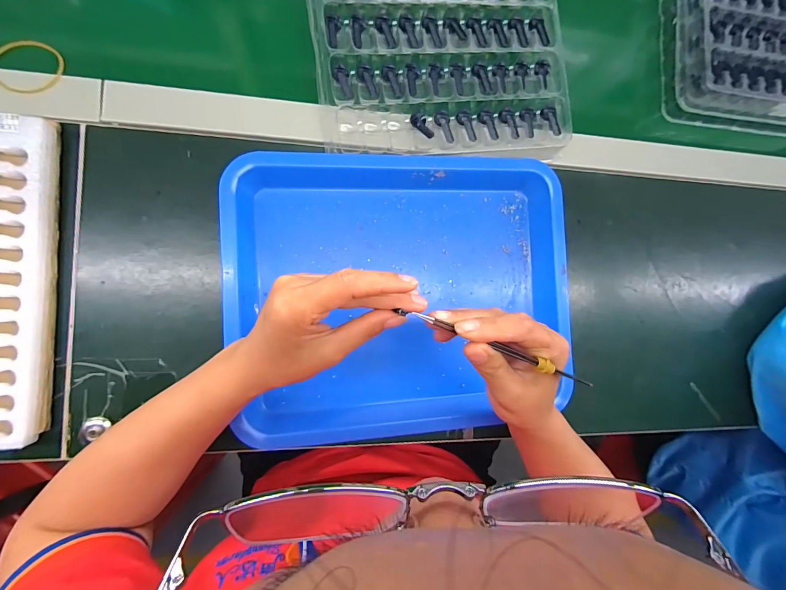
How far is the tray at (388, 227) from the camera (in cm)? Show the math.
Opposite edges: (221, 305), (570, 305)
Real size: about 34.5 cm
Size in pixels = 570 - 221 = 349 px
Focal length: about 360 px
Depth = focal length * real size / size in pixels = 360 * 34.5 / 349 = 35.6 cm
